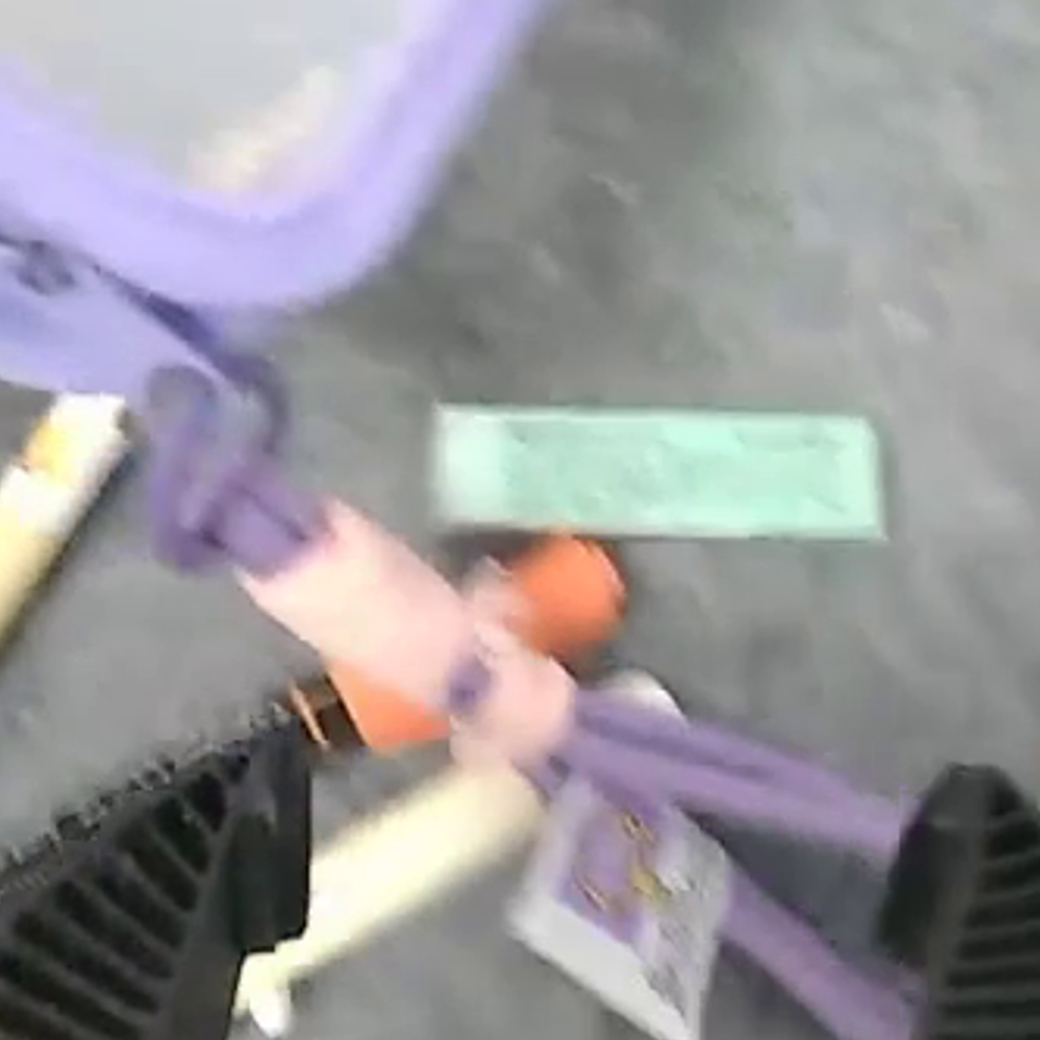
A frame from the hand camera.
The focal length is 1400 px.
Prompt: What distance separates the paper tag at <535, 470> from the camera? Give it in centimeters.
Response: Around 18.8 centimeters

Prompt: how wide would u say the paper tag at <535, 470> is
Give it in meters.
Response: Around 0.017 meters

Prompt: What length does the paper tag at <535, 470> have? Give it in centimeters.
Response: Around 6.0 centimeters

